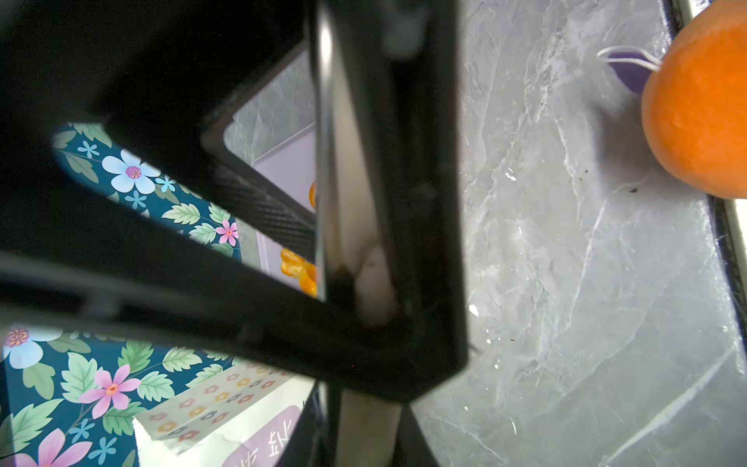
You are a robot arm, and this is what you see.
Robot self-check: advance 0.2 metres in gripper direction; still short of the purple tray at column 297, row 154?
yep
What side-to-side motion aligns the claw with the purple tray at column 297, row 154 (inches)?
left: 4.2 inches
